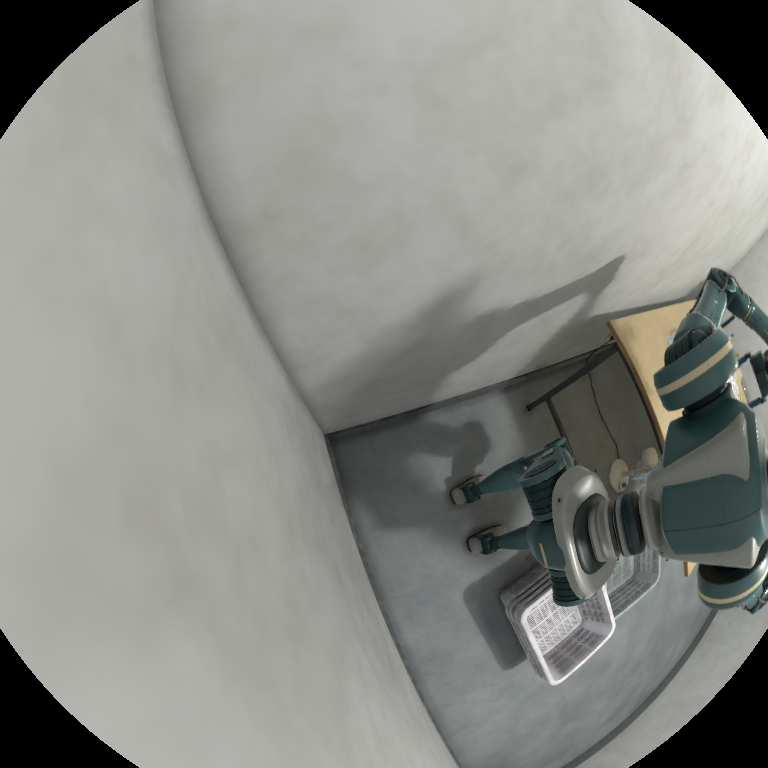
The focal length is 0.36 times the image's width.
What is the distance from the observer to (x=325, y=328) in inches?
18.51

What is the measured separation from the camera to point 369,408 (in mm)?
977

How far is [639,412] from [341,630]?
2.238m

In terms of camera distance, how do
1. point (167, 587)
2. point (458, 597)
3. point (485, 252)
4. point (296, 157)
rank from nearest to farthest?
point (167, 587), point (296, 157), point (485, 252), point (458, 597)

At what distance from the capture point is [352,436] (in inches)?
47.91

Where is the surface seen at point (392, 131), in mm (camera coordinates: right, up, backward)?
(8, 249, -189)

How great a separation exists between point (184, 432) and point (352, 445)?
3.626ft

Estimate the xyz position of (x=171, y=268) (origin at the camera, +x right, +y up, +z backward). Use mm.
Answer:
(-141, 77, -133)

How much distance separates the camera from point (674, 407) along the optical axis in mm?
260

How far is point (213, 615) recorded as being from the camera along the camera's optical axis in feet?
0.258

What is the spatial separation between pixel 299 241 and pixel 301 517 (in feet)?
1.153

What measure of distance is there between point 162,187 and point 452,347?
696 mm

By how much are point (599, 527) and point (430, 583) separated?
0.894 m

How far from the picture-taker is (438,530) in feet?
3.518

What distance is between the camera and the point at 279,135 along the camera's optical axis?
0.162 meters

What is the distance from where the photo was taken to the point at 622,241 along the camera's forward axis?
0.431 metres

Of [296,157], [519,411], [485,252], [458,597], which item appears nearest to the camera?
[296,157]

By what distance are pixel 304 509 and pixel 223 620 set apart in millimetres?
285

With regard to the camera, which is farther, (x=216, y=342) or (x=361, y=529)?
(x=361, y=529)

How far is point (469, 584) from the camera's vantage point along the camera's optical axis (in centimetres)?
97.0

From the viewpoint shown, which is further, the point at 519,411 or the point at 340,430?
the point at 519,411

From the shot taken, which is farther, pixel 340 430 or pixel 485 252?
pixel 340 430

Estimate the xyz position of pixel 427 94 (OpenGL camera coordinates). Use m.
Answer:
(0.041, 0.275, -0.153)
